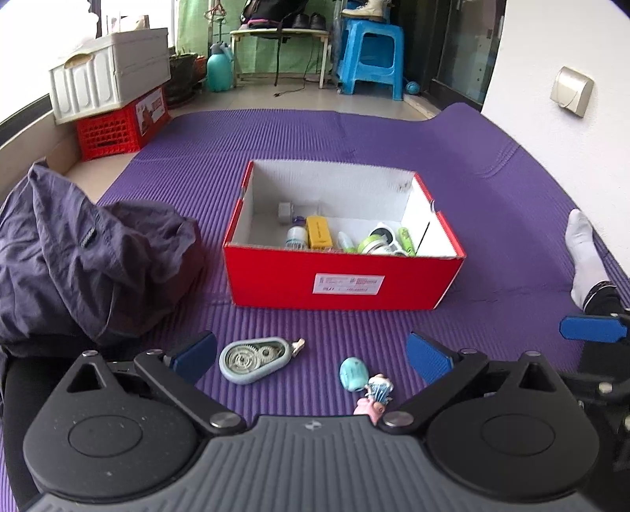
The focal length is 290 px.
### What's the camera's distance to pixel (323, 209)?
Approx. 50.9 centimeters

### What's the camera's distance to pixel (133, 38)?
Approx. 53.6 centimeters

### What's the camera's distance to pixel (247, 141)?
Approx. 75.8 centimeters

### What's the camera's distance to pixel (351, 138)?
Approx. 82.8 centimeters

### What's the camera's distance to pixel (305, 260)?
Approx. 30.7 centimeters

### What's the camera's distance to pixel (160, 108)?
Approx. 86.5 centimeters

